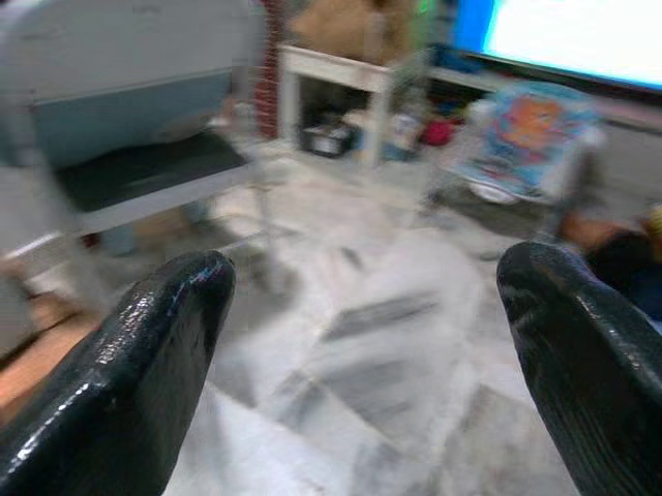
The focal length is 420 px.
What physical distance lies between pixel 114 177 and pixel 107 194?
4.9 cm

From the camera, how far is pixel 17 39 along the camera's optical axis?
0.534 m

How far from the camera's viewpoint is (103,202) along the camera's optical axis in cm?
76.4

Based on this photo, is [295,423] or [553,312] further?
[295,423]

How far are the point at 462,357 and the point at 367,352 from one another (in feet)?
0.742

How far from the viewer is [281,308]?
42.84 inches

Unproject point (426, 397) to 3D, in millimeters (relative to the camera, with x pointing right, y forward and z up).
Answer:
(207, 918, -330)

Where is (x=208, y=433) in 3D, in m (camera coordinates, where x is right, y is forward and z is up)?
(-0.239, 0.829, -0.368)

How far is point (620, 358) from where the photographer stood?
62mm

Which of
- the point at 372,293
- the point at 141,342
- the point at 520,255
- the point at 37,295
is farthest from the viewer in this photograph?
the point at 372,293

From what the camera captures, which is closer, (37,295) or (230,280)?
(230,280)

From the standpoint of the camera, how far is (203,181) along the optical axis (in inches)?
33.10

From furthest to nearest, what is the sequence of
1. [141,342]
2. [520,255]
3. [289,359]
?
[289,359] → [520,255] → [141,342]

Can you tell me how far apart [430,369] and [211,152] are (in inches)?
26.96

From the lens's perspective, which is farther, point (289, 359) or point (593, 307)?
point (289, 359)

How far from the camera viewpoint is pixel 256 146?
929 millimetres

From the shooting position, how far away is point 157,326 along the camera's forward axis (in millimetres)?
67

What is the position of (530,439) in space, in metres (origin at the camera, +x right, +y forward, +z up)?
(0.407, 0.866, -0.397)

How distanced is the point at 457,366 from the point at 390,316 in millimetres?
201

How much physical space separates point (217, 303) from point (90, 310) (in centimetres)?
85.4

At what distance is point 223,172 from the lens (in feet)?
2.823

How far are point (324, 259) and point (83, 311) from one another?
24.97 inches

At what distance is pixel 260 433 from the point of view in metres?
0.836
